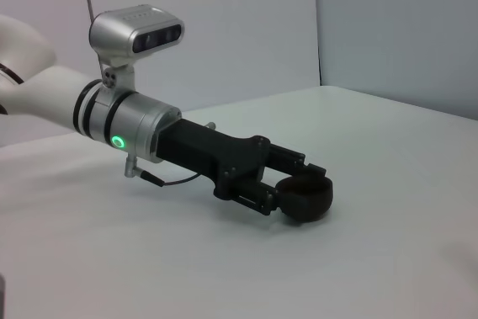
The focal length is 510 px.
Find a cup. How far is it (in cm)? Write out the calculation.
Position in the image: (308, 199)
Edge pixels: (280, 203), (332, 193)
Span in the image = sqrt((332 - 280)^2 + (203 - 193)^2) = 53 px
True span: about 4.7 cm
Distance = focal length * true span / span in the image = 510 * 4.7 / 53 = 45.2 cm
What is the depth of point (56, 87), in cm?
47.5
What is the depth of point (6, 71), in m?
0.475
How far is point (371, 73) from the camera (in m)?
0.873
